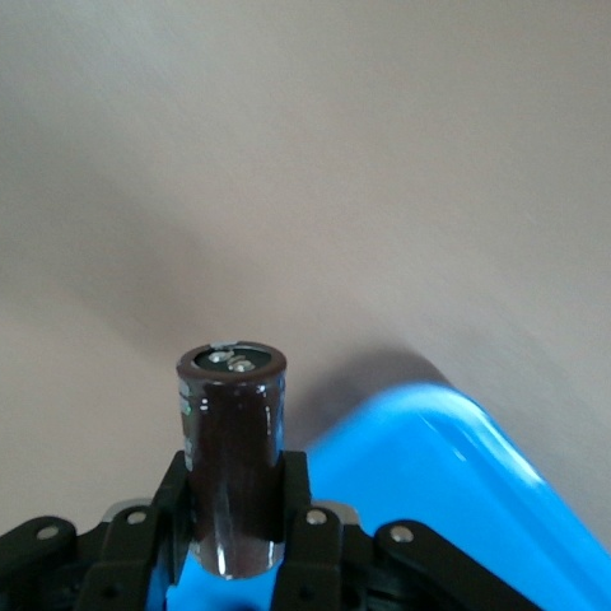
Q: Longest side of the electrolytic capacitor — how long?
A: 6.5cm
